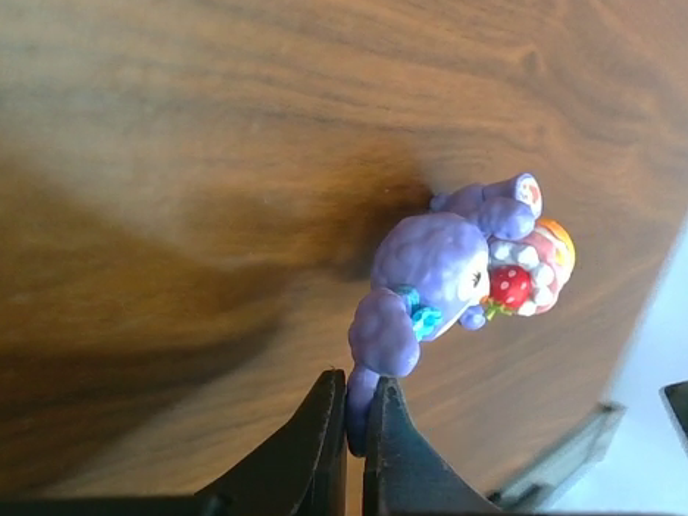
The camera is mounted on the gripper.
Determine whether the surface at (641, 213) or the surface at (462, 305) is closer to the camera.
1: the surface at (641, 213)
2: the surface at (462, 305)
2: the surface at (462, 305)
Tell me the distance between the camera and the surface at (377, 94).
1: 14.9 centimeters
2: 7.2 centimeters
1: 14.9 centimeters
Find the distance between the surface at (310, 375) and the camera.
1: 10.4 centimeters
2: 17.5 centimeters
2: 17.5 centimeters
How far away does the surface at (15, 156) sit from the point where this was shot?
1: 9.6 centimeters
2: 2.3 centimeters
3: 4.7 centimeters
1: 9.6 centimeters
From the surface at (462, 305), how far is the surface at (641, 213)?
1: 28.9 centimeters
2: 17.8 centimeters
1: 28.9 centimeters
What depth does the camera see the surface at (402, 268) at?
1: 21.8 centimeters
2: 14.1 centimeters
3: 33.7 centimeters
2: 14.1 centimeters
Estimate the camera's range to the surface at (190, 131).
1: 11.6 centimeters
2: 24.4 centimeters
1: 11.6 centimeters
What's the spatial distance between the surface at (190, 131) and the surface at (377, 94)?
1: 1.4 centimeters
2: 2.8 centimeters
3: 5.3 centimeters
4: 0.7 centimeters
3: 5.3 centimeters
